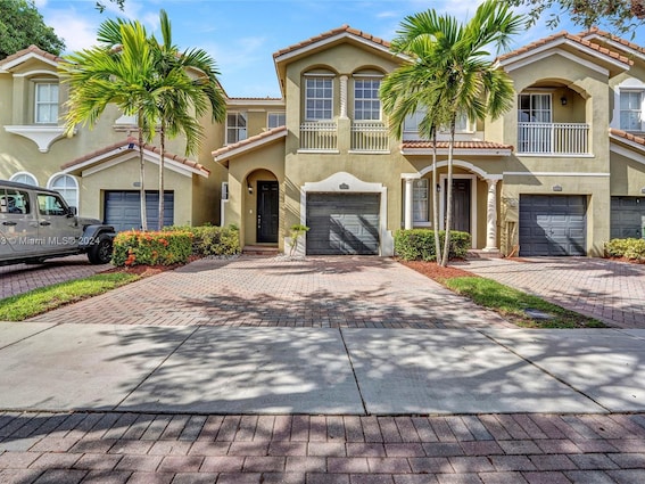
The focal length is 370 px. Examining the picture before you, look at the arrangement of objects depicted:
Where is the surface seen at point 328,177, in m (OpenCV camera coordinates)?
(0.21, -2.47, 13.94)

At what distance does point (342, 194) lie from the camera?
46.5 feet

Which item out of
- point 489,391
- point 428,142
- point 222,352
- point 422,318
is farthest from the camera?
point 428,142

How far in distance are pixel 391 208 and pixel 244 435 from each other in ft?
39.5

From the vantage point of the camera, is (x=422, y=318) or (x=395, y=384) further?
(x=422, y=318)

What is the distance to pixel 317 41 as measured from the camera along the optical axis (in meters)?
13.6

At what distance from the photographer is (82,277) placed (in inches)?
352

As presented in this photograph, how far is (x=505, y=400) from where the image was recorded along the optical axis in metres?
3.29

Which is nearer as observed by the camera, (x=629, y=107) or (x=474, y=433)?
(x=474, y=433)

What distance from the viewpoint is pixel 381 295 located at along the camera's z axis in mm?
7498

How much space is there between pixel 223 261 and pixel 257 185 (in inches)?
218

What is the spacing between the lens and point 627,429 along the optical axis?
2894mm

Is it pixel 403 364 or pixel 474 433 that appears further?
pixel 403 364

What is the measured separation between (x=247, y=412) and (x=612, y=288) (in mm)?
8879

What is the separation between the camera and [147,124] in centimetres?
1145

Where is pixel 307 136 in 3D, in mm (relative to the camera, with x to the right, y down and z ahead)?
(-572, -4074, 14072)

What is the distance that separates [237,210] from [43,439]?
1167 cm

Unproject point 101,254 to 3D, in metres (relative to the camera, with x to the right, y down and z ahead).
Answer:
(-6.82, 0.38, 11.23)

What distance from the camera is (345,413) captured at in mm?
3051

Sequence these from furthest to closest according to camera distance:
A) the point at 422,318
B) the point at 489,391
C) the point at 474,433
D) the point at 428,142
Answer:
the point at 428,142
the point at 422,318
the point at 489,391
the point at 474,433

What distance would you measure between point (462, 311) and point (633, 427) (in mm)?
3437

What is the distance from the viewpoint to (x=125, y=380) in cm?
357

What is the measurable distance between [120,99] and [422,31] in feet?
27.6
